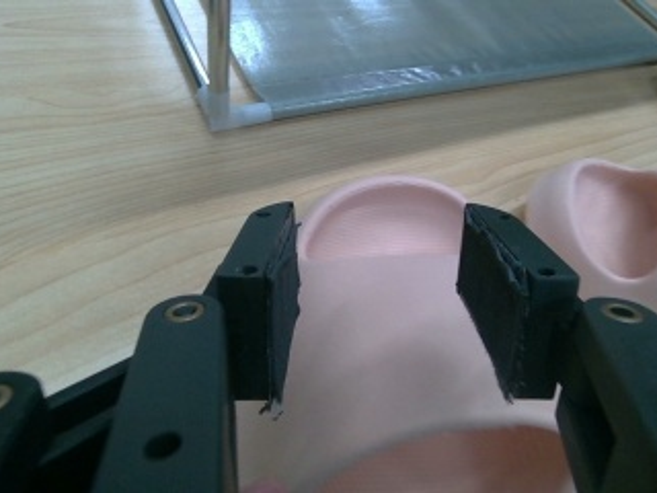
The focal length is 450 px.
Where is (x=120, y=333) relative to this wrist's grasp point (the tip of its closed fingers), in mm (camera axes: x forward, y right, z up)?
(74, -93, -39)

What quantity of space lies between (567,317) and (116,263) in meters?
0.180

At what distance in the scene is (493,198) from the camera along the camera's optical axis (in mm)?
264

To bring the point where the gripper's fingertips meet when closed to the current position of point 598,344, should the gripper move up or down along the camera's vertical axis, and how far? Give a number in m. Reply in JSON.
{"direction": "down", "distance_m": 0.019}

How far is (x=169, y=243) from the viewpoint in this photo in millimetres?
207

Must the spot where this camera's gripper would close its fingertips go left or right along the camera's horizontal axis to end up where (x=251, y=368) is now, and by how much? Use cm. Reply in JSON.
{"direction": "left", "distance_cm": 2.5}

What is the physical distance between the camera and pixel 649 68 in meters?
0.395

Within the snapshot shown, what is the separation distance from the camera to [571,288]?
0.075m

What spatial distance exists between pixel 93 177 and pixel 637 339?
0.225 metres

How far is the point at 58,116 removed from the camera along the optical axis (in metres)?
0.233

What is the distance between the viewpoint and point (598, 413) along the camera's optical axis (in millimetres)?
68

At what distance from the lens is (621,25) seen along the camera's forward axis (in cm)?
42.6

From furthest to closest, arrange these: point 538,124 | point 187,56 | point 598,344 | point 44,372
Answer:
point 538,124 > point 187,56 > point 44,372 > point 598,344

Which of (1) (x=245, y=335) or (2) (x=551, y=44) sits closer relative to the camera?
(1) (x=245, y=335)

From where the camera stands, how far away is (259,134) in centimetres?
25.3

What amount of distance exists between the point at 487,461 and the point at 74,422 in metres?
0.160

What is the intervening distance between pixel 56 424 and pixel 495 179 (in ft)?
0.853

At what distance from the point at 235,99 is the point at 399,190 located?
118 mm

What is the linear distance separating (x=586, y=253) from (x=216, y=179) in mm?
183

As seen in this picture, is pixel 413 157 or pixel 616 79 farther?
pixel 616 79

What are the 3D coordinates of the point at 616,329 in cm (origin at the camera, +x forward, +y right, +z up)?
(6.6, 4.4, -1.3)

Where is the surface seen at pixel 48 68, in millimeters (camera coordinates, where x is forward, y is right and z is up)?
(247, -151, 96)

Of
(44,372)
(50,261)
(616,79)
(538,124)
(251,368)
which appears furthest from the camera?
(616,79)

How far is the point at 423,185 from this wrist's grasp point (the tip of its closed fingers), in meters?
0.110

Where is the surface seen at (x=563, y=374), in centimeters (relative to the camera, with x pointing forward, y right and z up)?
(7.7, 4.2, -2.3)

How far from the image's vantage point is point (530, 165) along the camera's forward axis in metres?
0.287

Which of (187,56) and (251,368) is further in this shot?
(187,56)
